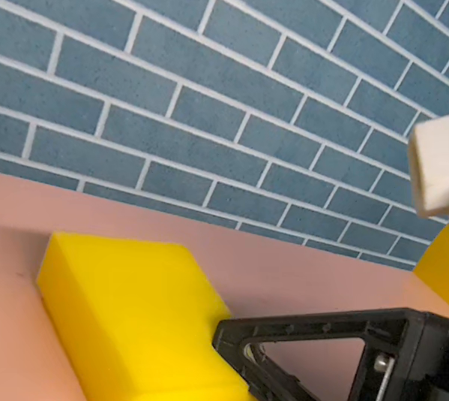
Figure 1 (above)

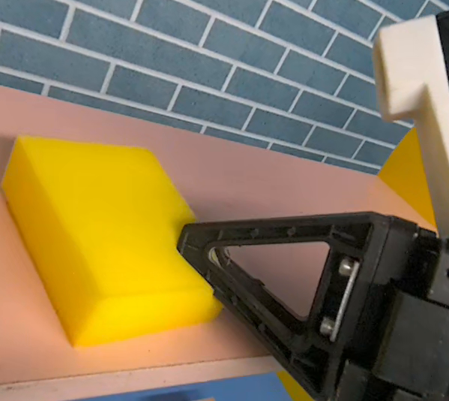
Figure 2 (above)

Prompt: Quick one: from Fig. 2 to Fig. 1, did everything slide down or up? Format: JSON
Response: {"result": "down"}

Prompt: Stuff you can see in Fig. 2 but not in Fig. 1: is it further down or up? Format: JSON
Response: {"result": "down"}

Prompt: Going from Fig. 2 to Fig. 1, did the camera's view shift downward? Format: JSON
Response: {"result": "no"}

